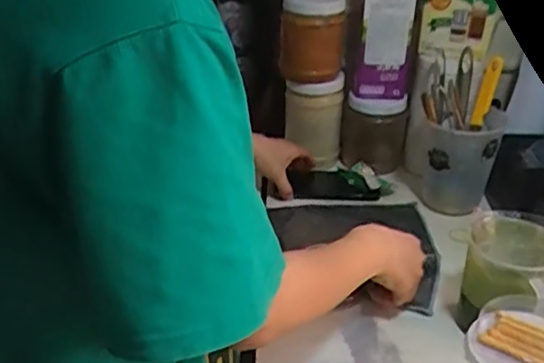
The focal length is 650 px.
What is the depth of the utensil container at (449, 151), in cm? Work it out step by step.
Endpoints: (488, 61), (465, 214)
Actual size ≈ 22.7 cm
Apparent size = √((488 − 465)² + (214 − 61)²) = 155 px
Distance from the camera = focal length × actual size / apparent size = 650 × 22.7 / 155 = 95.2 cm
